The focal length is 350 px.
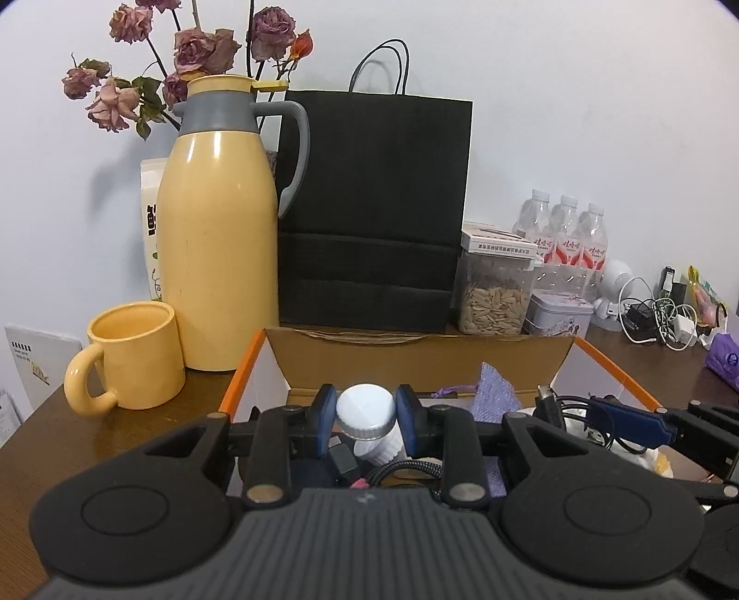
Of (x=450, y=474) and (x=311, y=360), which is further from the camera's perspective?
(x=311, y=360)

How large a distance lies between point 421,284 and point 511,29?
1.632 ft

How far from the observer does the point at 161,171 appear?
36.5 centimetres

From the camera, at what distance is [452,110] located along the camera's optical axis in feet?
1.257

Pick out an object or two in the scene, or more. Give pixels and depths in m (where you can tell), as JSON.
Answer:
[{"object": "yellow ceramic mug", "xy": [132, 356], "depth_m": 0.249}, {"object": "open orange-edged cardboard box", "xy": [416, 353], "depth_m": 0.316}, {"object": "white lid", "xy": [365, 411], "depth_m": 0.131}, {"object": "dark brown wooden table", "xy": [37, 443]}, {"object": "small printed metal tin", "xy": [559, 316], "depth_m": 0.466}]

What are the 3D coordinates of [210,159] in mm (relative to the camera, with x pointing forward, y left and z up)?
(285, 150, 142)

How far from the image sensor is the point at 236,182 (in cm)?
30.0

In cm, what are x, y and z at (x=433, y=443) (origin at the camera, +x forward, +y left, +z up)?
(9.9, -2.1, -4.2)

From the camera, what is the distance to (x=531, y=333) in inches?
19.57

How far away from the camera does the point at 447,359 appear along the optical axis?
32.1cm

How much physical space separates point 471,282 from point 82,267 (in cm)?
78.5

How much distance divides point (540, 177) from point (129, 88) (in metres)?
0.646

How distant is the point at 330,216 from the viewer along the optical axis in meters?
0.447

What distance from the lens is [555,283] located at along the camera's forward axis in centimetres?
53.5

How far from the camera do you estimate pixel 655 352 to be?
1.507 feet

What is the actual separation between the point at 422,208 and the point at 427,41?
0.312m

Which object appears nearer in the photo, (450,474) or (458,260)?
(450,474)

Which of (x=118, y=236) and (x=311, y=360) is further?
(x=118, y=236)
